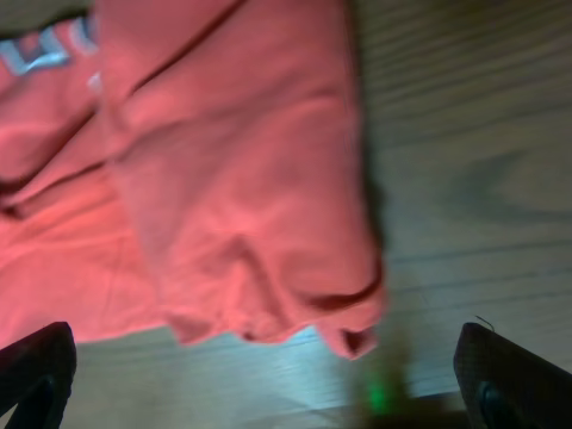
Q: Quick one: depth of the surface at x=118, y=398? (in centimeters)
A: 29.0 centimeters
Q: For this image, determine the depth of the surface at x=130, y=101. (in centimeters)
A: 15.3 centimeters
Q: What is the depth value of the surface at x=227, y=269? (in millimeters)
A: 174 millimeters
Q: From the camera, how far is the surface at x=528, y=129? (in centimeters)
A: 18.8 centimeters
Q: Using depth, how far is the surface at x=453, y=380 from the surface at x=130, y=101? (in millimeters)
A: 261 millimeters
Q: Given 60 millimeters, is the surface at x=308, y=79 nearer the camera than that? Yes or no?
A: No
